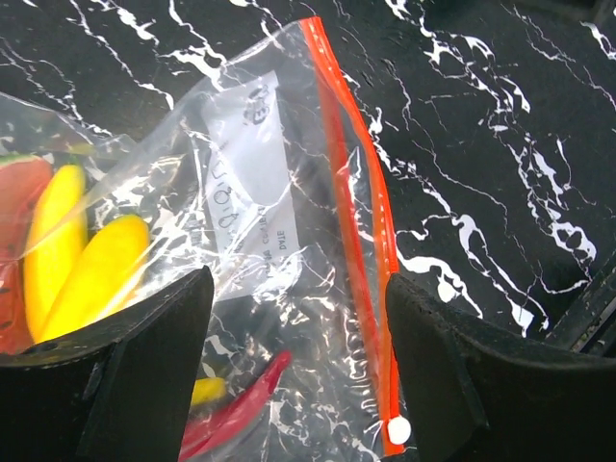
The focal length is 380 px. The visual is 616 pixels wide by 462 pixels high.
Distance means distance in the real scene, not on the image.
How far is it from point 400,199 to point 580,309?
16.4 centimetres

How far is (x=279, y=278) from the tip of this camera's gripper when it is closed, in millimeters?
97

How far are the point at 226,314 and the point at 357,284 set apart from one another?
0.086m

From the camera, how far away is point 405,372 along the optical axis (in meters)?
0.119

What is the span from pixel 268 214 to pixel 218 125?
68mm

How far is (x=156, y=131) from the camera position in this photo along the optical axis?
24.5 centimetres

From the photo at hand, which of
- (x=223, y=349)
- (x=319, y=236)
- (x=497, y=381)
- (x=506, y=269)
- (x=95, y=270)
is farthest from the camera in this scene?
(x=506, y=269)

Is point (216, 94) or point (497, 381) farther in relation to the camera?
point (216, 94)

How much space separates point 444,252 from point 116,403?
23.9cm

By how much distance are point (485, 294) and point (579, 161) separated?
141 millimetres

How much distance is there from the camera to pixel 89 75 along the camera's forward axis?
0.243 metres

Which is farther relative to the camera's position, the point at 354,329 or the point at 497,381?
the point at 354,329

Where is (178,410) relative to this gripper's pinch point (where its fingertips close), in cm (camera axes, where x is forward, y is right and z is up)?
(-3.7, -3.5, -3.4)

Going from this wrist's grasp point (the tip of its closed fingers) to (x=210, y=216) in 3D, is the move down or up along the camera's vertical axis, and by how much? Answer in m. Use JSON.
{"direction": "up", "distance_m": 0.030}

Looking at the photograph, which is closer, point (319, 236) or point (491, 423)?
point (491, 423)

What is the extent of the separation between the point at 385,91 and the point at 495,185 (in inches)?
4.28

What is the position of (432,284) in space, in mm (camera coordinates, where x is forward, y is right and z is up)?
(263, 92, -36)

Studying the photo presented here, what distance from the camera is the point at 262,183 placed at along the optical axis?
25.1 centimetres

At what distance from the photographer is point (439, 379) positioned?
9.0 cm

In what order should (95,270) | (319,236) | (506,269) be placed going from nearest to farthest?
(95,270), (319,236), (506,269)

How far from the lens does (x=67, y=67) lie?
0.242 m

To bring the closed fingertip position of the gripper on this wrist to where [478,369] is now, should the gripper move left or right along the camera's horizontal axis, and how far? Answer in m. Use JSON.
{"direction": "right", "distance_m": 0.036}

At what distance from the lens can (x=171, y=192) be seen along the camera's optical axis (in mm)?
242

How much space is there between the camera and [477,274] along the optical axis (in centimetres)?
27.1

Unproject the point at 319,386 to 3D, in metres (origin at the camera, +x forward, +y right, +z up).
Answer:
(0.240, 0.011, -0.098)

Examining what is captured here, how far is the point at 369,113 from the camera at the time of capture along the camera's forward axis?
10.77 inches

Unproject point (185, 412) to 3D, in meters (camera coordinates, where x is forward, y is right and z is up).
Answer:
(0.119, -0.037, -0.057)
